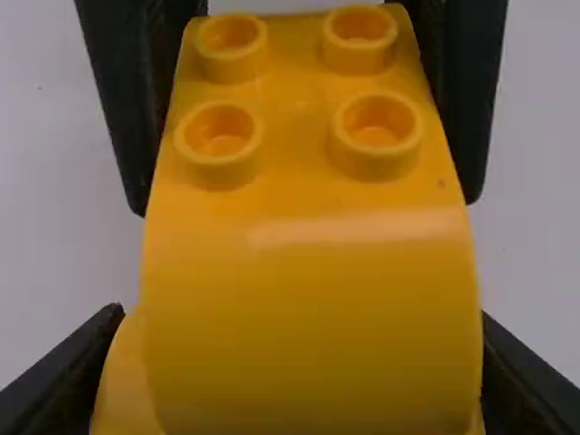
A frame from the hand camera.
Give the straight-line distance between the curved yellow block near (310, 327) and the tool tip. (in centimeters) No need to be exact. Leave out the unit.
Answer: 5
